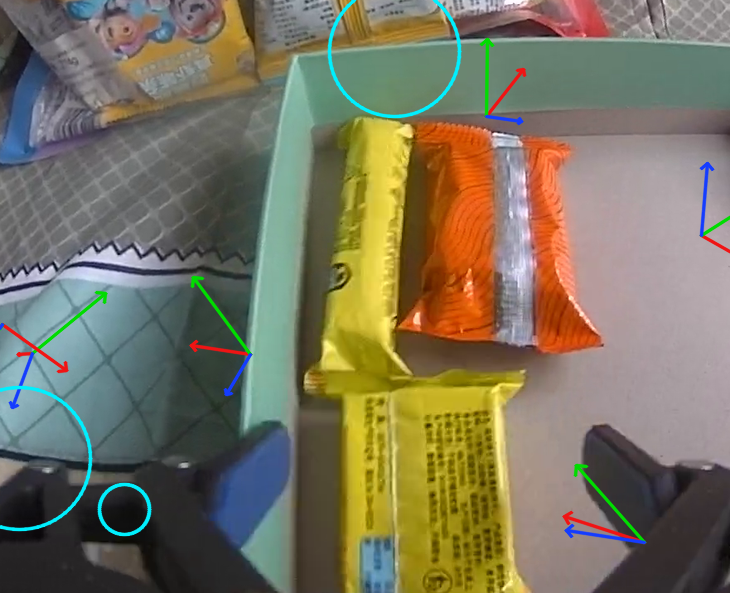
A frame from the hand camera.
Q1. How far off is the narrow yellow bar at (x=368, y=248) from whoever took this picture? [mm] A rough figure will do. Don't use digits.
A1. two hundred twenty-nine millimetres

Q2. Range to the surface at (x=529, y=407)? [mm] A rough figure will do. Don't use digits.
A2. two hundred nine millimetres

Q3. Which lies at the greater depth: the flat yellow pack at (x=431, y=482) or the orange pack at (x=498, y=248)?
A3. the orange pack

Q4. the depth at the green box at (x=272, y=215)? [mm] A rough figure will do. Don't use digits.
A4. two hundred three millimetres

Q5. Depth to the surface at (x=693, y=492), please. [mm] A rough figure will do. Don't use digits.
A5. eighty-four millimetres

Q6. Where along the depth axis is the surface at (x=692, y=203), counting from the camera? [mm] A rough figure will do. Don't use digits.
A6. two hundred fifty millimetres

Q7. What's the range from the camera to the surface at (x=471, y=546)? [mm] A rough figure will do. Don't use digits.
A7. one hundred sixty-six millimetres

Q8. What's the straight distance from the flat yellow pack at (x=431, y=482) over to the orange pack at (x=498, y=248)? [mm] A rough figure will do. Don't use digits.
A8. eighty-eight millimetres

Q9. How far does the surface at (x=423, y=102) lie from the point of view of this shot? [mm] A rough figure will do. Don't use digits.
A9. two hundred sixty-nine millimetres

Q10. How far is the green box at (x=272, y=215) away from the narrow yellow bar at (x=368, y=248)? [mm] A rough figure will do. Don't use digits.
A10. forty-two millimetres

